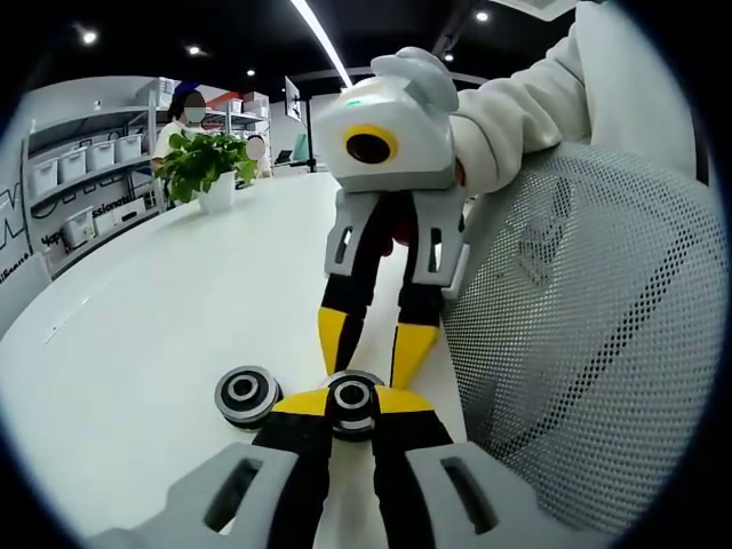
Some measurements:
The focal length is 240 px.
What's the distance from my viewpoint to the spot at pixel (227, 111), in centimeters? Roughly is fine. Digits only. 236
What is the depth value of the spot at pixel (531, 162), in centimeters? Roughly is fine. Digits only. 18
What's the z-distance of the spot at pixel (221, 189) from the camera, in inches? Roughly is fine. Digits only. 25
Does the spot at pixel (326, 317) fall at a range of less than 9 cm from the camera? no
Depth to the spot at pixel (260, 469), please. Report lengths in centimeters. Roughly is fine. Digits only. 5
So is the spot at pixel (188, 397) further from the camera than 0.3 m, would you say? no
